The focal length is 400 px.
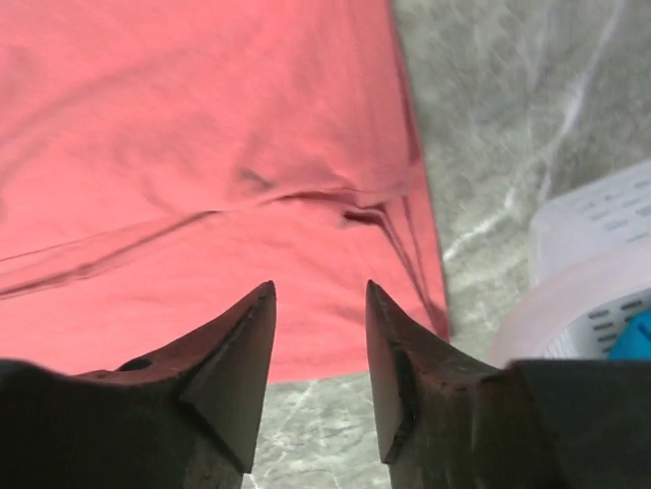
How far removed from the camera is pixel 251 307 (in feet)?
0.374

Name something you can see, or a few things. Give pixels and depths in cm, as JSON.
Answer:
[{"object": "cloth", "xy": [203, 132], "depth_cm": 19.6}]

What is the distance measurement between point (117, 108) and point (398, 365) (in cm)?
18.9

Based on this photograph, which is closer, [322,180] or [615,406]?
[615,406]

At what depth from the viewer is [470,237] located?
0.210m

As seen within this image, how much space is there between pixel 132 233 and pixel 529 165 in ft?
0.708

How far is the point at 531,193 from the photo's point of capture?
194 millimetres

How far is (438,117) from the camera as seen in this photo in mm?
181

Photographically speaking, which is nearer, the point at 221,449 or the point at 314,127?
the point at 221,449

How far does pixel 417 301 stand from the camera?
23.4 centimetres

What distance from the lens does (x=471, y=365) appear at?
0.244ft

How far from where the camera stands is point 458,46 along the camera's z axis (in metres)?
0.166

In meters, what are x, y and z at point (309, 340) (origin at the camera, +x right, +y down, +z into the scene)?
(-0.015, 0.064, 0.259)

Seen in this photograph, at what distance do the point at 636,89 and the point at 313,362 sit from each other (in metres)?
0.226

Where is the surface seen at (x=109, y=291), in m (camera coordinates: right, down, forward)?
(-0.145, 0.032, 0.256)

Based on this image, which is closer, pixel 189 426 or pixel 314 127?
pixel 189 426

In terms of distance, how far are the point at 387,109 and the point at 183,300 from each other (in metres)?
0.169

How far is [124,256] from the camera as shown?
240 millimetres
